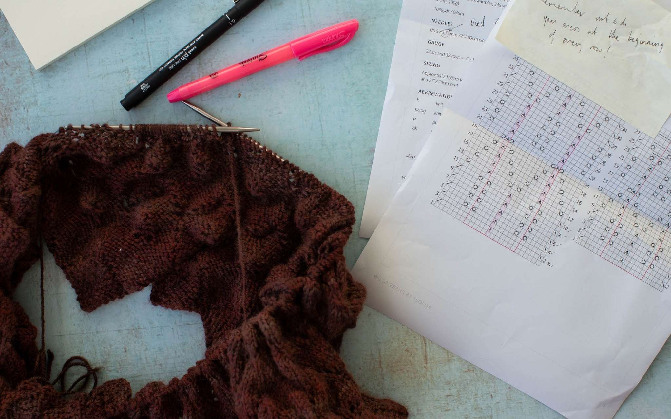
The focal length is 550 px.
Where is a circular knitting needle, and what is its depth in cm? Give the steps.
Position in the image: (189, 128)
Edges: (72, 127), (259, 129)
Span in pixels = √((259 - 72)² + (129 - 127)²) = 187 px
Real span ≈ 12.1 cm
Distance from the camera = focal length · real span / span in pixels = 550 · 12.1 / 187 = 35.6 cm
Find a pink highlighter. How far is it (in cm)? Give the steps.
Position in the image: (271, 59)
Edges: (168, 98), (358, 27)
Span in pixels = √((358 - 168)² + (98 - 27)²) = 203 px
Real span ≈ 13.7 cm
Distance from the camera = focal length · real span / span in pixels = 550 · 13.7 / 203 = 37.1 cm
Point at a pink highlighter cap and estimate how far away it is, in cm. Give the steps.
Position in the image: (324, 39)
Edges: (292, 51), (358, 26)
Span in pixels = √((358 - 292)² + (51 - 26)²) = 71 px
Real span ≈ 4.8 cm
Distance from the camera = focal length · real span / span in pixels = 550 · 4.8 / 71 = 37.2 cm
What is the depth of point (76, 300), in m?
0.381
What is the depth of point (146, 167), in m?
0.358
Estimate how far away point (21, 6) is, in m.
0.372
